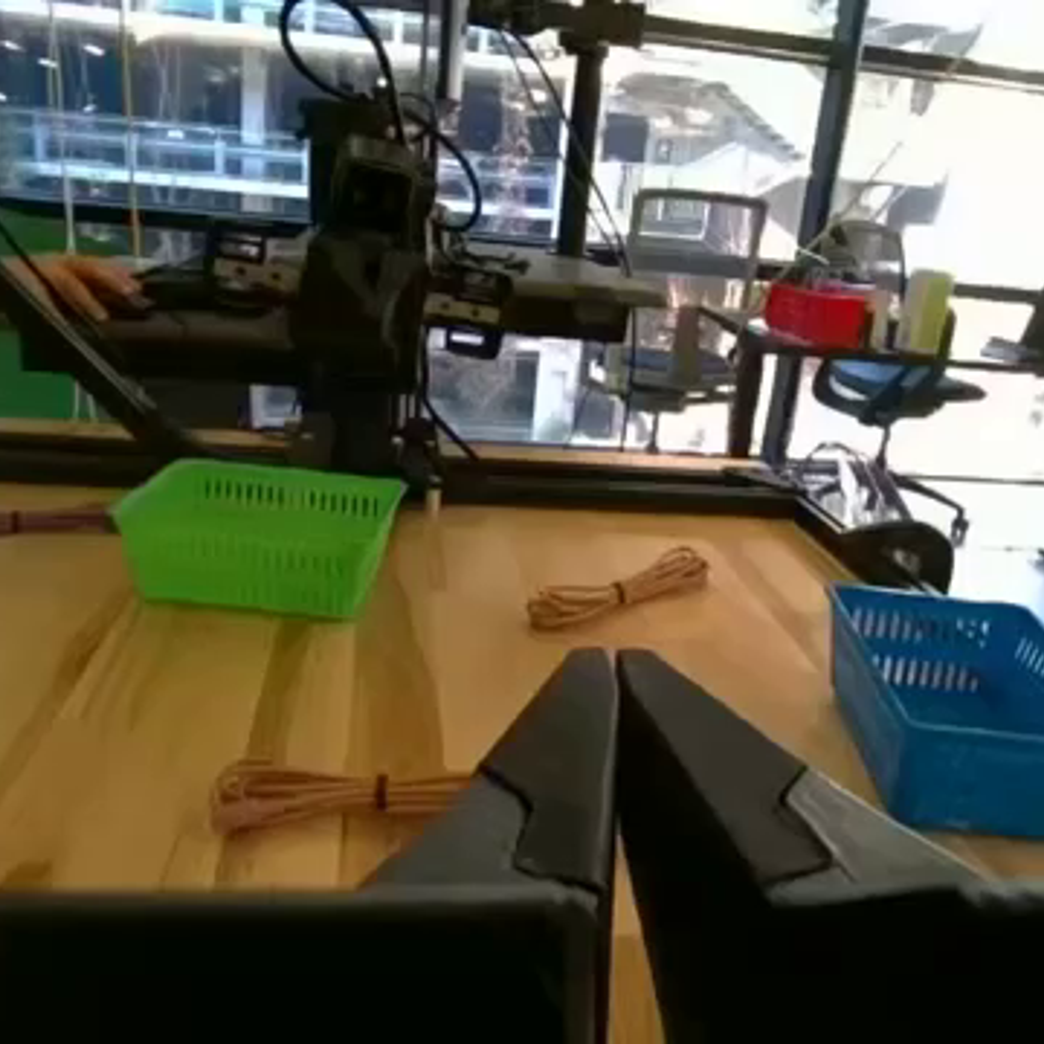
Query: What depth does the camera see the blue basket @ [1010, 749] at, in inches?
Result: 15.0 inches
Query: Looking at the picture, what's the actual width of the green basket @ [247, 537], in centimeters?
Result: 14.8 centimeters
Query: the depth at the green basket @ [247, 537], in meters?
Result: 0.527 meters
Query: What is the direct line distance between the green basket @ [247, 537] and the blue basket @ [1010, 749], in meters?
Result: 0.392 meters
